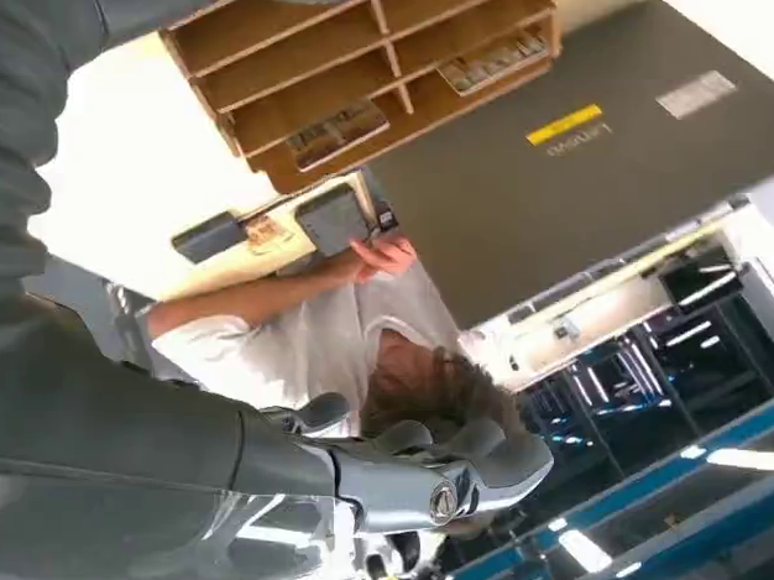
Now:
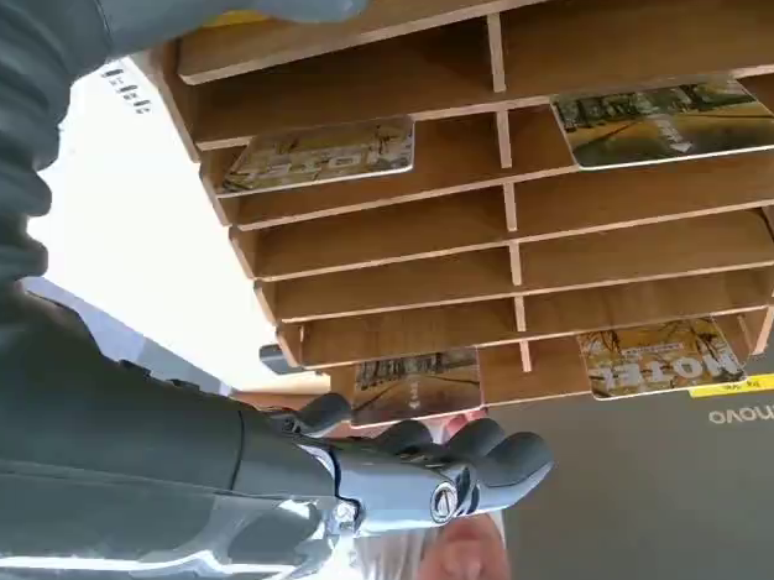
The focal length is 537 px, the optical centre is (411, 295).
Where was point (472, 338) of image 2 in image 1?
[364, 91]
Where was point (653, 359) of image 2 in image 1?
[490, 61]
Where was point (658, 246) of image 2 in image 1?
out of view
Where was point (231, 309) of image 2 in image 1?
[135, 197]
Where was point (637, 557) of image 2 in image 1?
[525, 256]
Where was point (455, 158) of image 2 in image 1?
out of view
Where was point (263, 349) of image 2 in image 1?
[174, 238]
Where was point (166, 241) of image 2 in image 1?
[63, 122]
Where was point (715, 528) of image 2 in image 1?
[570, 219]
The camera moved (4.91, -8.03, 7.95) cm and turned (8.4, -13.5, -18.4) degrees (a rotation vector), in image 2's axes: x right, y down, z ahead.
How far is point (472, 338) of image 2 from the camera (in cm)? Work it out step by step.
In image 1: (364, 91)
Lens distortion: small
With the camera's turn undone = (364, 91) rotated by (-8.4, 13.5, 18.4) degrees = (542, 189)
Parallax in y = 189 - 338 = -149 px
Pixels from centre = 189 - 295 = -106 px
Depth = (focal length × move down - pixels from centre × move ahead) / parallax = (537 × (-8.03) - (-106) × 7.95) / (-149) = (-4312.11 - (-842.7)) / (-149) = -3469.41 / (-149) = 23.3 cm
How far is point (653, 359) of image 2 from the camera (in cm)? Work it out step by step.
In image 1: (490, 61)
Lens distortion: small
With the camera's turn undone = (490, 61) rotated by (-8.4, 13.5, 18.4) degrees = (679, 192)
Parallax in y = 192 - 359 = -167 px
Pixels from centre = 192 - 295 = -103 px
Depth = (focal length × move down - pixels from centre × move ahead) / parallax = (537 × (-8.03) - (-103) × 7.95) / (-167) = (-4312.11 - (-818.85)) / (-167) = -3493.26 / (-167) = 20.9 cm
